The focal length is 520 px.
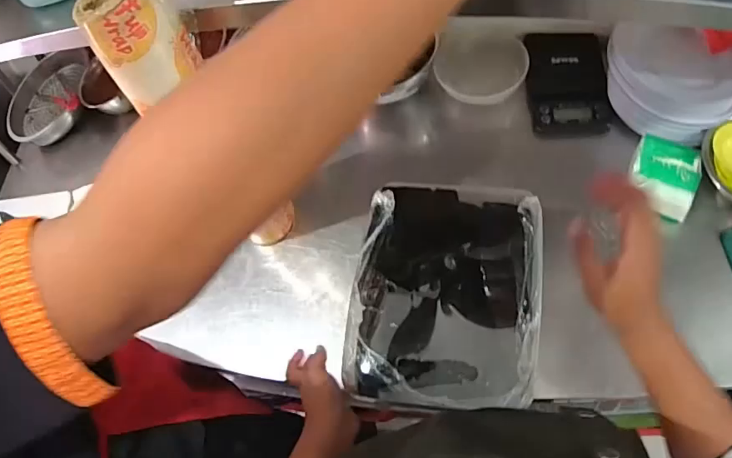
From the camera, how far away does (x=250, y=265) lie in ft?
2.581

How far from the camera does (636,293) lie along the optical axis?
373mm

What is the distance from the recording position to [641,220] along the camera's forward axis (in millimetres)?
366

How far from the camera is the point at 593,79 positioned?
747 millimetres

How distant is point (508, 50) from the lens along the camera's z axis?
779mm

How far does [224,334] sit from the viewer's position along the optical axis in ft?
2.460

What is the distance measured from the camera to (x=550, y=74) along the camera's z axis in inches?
30.73

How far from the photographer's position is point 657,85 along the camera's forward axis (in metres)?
0.624

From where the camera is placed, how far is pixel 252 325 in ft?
2.432
